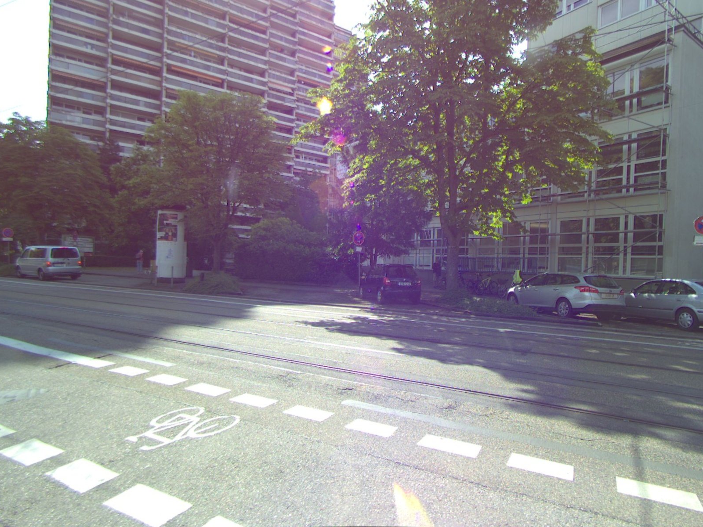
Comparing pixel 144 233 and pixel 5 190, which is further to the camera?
pixel 144 233

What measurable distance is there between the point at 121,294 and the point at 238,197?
7.75 meters

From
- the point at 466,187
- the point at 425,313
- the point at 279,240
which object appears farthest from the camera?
the point at 279,240

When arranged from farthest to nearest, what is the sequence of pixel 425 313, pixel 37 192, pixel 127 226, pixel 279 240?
pixel 127 226
pixel 37 192
pixel 279 240
pixel 425 313

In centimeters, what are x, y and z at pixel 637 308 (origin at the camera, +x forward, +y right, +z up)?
(1342, 908, -139)

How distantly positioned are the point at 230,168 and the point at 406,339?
18147 mm

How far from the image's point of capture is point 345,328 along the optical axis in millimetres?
8870

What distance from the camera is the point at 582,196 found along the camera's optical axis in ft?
71.4

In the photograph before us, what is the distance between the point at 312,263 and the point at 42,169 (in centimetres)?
2095

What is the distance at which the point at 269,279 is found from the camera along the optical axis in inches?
1059

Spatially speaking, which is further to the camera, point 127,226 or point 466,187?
point 127,226

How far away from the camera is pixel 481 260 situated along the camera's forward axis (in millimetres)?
25026

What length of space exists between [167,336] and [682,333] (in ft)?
35.9

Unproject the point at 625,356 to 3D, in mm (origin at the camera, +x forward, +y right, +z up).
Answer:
(6616, 4292, -1394)

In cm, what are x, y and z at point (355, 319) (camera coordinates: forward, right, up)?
(1024, 10, -128)

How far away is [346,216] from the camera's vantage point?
72.1ft

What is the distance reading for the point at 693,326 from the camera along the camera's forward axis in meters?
11.2

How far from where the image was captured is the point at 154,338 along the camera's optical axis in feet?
23.6

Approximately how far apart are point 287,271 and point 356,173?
9.99 m

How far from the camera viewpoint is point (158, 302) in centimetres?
1274

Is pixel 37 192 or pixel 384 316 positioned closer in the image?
pixel 384 316

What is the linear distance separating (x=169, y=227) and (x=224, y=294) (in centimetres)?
939

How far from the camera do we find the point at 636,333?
9.40 meters
